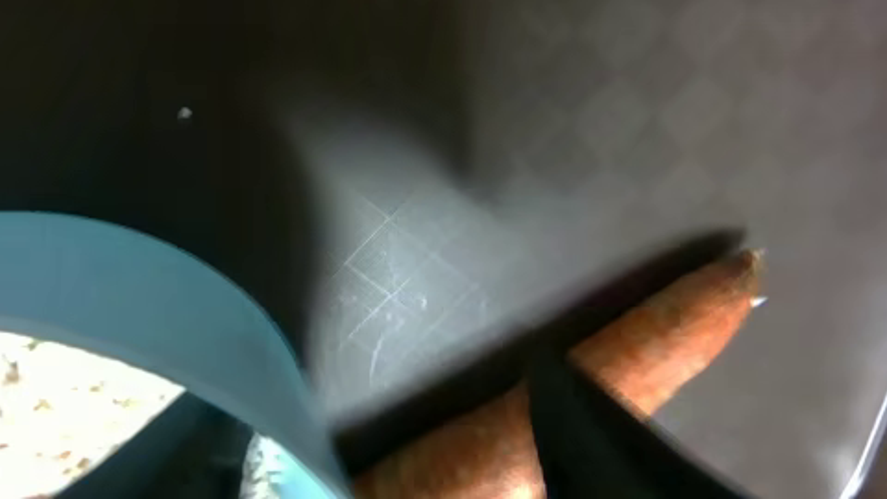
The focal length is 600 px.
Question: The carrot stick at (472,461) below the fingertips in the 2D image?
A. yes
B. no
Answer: A

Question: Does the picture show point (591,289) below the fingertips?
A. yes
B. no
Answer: B

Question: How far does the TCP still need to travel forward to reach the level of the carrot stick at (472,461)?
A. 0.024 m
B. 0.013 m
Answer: B

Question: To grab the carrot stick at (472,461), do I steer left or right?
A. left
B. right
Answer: B

